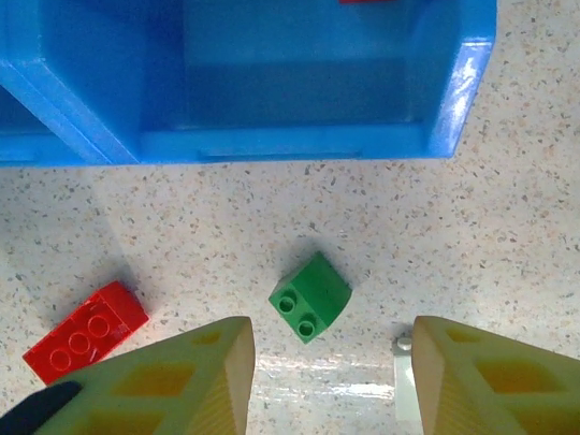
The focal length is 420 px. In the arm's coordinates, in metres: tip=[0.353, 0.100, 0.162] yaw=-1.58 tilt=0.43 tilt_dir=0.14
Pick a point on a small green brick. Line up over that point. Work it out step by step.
Small green brick: at (314, 294)
Where the gripper would land: (348, 231)
Offset right in the picture ≈ -0.018 m
Offset up in the picture ≈ -0.029 m
Picture right, in the arm's axes = (cos(yaw), sin(yaw)) = (cos(-1.58), sin(-1.58)) = (-0.009, -1.000)
Picture up, in the arm's axes = (-sin(yaw), cos(yaw)) = (1.000, -0.009)
Move = offset right × picture right + offset up × picture up = -0.018 × (-0.009, -1.000) + (-0.029) × (1.000, -0.009) = (-0.029, 0.018) m
New position = tip + move = (0.353, 0.100) + (-0.029, 0.018) = (0.324, 0.118) m
Distance to move = √((-0.029)² + 0.018²) = 0.034 m
Lined up to begin with (within 0.02 m)? 0.034 ≥ 0.02, so no
